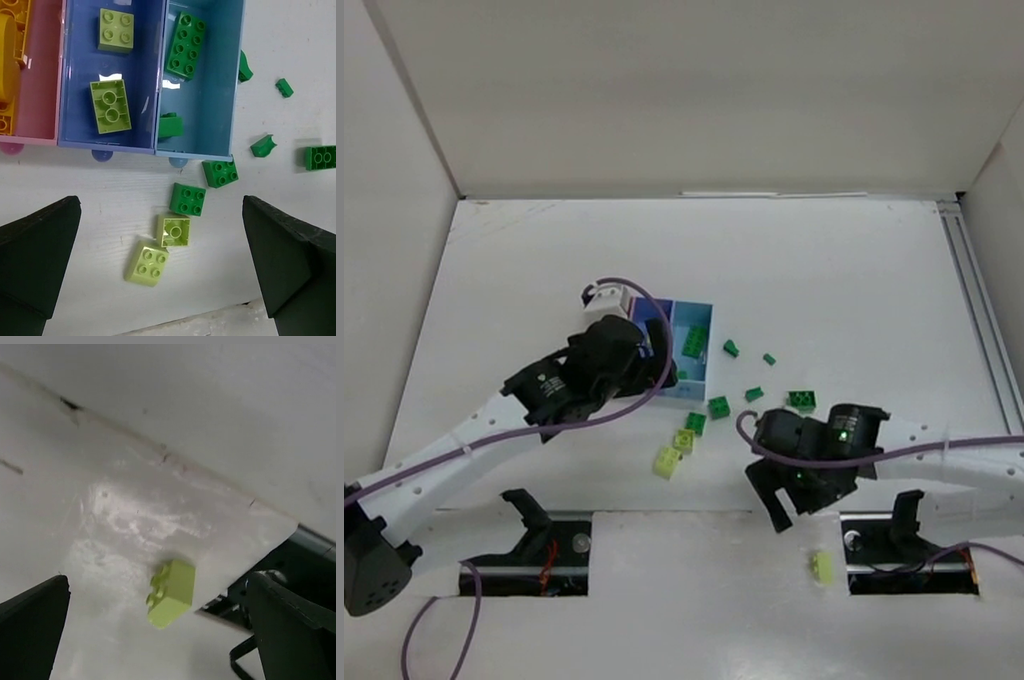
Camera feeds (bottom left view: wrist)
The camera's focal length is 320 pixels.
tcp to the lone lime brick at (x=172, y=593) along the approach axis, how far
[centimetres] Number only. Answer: 3.1
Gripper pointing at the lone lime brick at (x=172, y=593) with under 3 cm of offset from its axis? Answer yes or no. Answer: no
